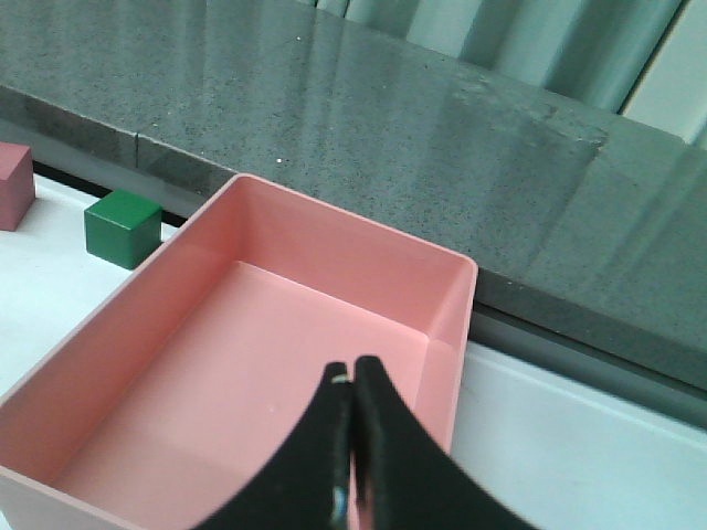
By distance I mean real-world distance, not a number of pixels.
Euclidean distance pixel (497, 458) to pixel (462, 214): 24.1 cm
pixel (149, 140) distance from pixel (127, 477): 30.6 cm
pixel (149, 140) camera distance: 52.5 cm
farther from viewpoint pixel (497, 458) vs pixel (127, 477): pixel (497, 458)
depth of pixel (179, 438): 39.7 cm
shallower of pixel (240, 352) and pixel (462, 214): pixel (240, 352)
dist pixel (144, 305) to pixel (179, 438): 10.0 cm
